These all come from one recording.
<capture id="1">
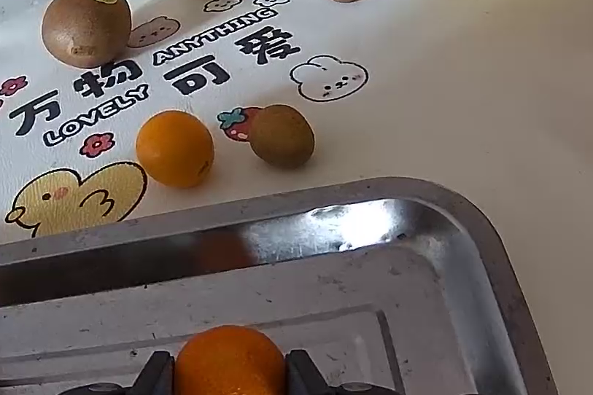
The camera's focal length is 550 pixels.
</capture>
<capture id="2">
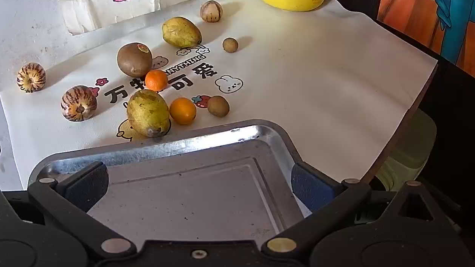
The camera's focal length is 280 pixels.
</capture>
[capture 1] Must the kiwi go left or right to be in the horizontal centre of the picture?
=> right
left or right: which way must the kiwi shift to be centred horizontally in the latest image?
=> right
